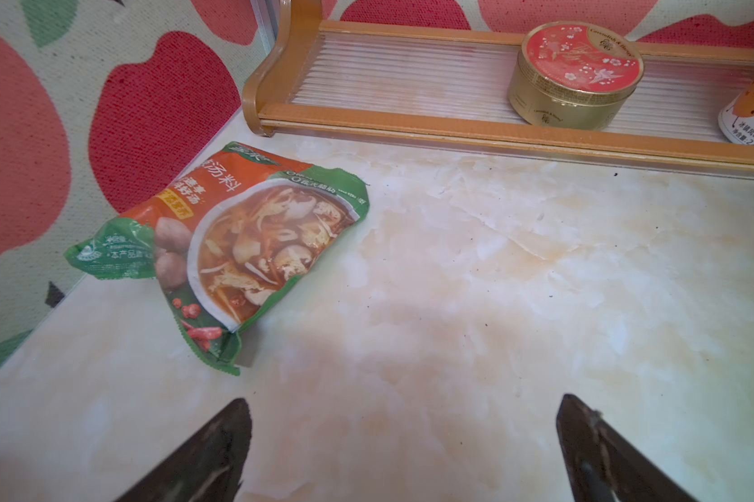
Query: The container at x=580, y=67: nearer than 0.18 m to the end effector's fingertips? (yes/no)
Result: no
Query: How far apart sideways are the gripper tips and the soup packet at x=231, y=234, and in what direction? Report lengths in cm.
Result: left by 9.6 cm
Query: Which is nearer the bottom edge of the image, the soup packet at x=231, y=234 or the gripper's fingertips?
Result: the gripper's fingertips
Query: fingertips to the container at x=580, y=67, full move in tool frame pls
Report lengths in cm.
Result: right by 14.6 cm / up by 9.4 cm / forward by 21.4 cm
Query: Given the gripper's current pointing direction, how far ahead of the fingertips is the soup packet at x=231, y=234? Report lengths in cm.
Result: 9.5 cm
